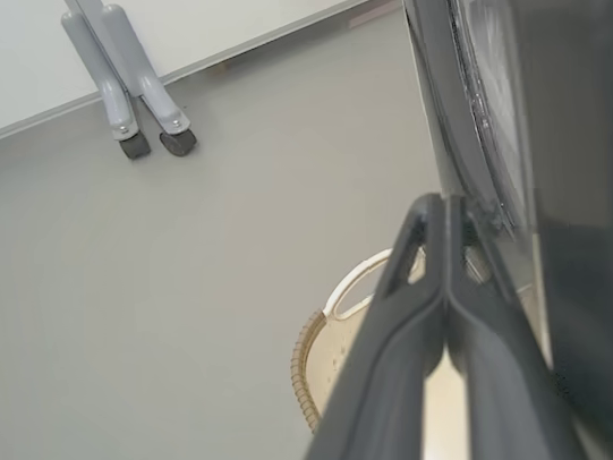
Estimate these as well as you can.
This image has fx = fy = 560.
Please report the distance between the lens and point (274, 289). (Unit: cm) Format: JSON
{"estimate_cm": 70.5}

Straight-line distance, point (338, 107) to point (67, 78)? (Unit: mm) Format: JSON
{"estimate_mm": 458}

